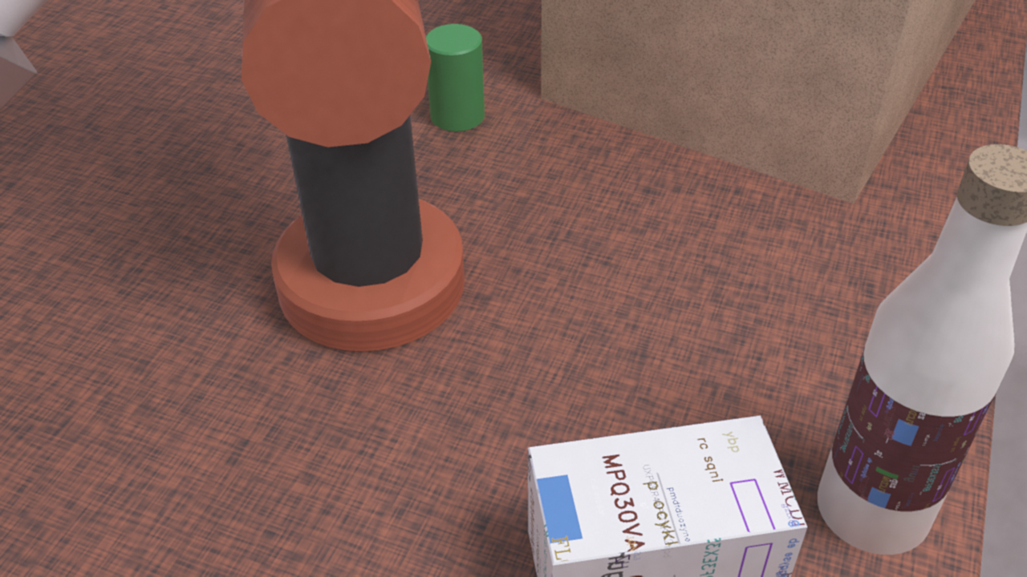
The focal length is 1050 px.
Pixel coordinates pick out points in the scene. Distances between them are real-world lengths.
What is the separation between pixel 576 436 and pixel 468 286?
0.141m

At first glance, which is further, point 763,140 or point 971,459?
point 763,140

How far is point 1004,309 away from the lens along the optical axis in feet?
1.442

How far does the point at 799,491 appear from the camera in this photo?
57.4cm

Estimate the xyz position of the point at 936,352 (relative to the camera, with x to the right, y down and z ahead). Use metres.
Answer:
(0.181, 0.027, 0.446)

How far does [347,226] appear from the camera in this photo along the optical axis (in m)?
0.609

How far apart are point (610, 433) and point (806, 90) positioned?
0.284 meters

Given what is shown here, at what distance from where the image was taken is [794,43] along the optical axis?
69.6 cm

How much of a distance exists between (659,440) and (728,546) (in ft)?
0.200

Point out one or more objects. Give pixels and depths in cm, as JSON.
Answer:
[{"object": "cylinder", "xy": [456, 77], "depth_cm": 78.1}, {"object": "bottle", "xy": [930, 367], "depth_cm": 45.0}]

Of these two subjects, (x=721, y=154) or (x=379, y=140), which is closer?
(x=379, y=140)

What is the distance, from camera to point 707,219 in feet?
2.421

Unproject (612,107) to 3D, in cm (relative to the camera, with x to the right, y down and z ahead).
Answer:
(7.7, -14.1, 81.4)

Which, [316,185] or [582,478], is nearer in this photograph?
[582,478]

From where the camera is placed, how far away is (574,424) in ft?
2.000

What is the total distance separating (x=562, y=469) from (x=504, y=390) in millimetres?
138

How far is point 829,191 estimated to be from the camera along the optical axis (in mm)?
753

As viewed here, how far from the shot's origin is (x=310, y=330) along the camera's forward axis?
2.127ft
